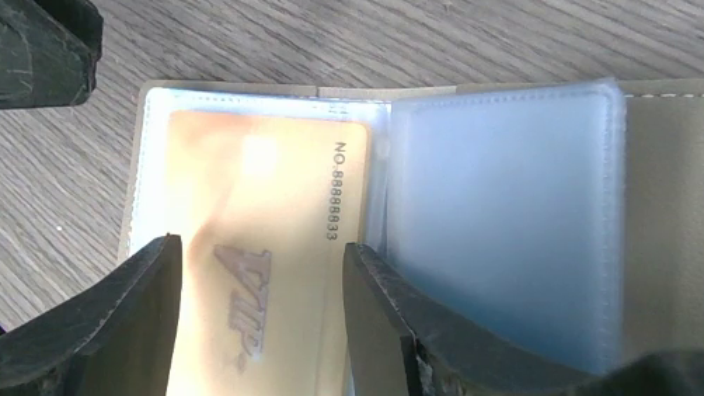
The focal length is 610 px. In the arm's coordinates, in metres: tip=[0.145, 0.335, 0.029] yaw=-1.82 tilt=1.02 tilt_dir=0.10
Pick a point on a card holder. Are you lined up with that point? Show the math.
Card holder: at (506, 157)
Where the gripper would land if lowered vertically: (265, 255)
Offset right in the picture ≈ 0.060 m
Offset up in the picture ≈ 0.021 m
Picture right, in the arm's axes = (cos(yaw), sin(yaw)) = (cos(-1.82), sin(-1.82)) = (-0.247, -0.969)
Picture up, in the arm's axes = (-sin(yaw), cos(yaw)) = (0.969, -0.247)
Move = offset right × picture right + offset up × picture up = 0.060 × (-0.247, -0.969) + 0.021 × (0.969, -0.247) = (0.006, -0.063) m
New position = tip + move = (0.145, 0.335) + (0.006, -0.063) = (0.151, 0.272) m
Distance to move = √(0.006² + (-0.063)²) = 0.063 m
Lined up (within 0.02 m)? 0.063 ≥ 0.02, so no
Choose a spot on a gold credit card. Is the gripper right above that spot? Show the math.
Gold credit card: at (262, 172)
Where the gripper would land if lowered vertically: (265, 255)
Offset right in the picture ≈ 0.000 m
Offset up in the picture ≈ 0.022 m
Picture right, in the arm's axes = (cos(yaw), sin(yaw)) = (cos(-1.82), sin(-1.82)) = (-0.247, -0.969)
Picture up, in the arm's axes = (-sin(yaw), cos(yaw)) = (0.969, -0.247)
Move = offset right × picture right + offset up × picture up = 0.000 × (-0.247, -0.969) + 0.022 × (0.969, -0.247) = (0.021, -0.005) m
New position = tip + move = (0.145, 0.335) + (0.021, -0.005) = (0.166, 0.330) m
Distance to move = √(0.021² + (-0.005)²) = 0.022 m
Lined up (within 0.02 m)? 0.022 ≥ 0.02, so no
